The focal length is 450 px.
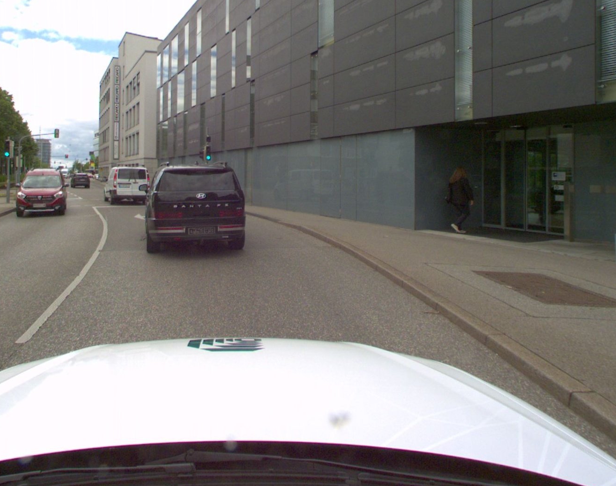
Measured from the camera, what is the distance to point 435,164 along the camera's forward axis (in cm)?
1321

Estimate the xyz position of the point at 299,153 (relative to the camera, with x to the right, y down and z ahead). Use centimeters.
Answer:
(-40, -351, 1792)

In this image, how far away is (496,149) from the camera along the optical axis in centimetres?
1420

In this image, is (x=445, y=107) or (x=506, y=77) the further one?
(x=445, y=107)

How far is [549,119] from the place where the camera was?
41.1 feet

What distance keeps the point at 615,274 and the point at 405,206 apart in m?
6.07

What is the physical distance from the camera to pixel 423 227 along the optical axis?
43.4 feet

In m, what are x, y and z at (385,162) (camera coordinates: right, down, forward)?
(2.18, -2.40, 13.84)

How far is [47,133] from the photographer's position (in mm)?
44005

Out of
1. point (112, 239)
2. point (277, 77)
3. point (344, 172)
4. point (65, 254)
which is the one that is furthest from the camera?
point (277, 77)

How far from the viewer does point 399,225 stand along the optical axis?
13485mm

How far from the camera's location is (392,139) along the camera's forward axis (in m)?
13.4

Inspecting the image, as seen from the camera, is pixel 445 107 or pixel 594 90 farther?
pixel 445 107

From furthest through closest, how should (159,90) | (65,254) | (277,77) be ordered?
(159,90) → (277,77) → (65,254)

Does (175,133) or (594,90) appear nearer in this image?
(594,90)

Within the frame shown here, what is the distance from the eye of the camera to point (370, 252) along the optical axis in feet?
27.0

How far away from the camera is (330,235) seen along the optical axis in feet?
33.5

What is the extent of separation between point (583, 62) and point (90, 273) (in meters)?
9.35

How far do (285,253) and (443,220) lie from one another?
6.54 metres

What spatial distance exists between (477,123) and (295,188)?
792 cm

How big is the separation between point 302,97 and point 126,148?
151 feet

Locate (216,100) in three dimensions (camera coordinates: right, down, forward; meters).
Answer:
(-5.41, -8.24, 25.36)

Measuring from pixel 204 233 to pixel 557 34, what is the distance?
769 cm
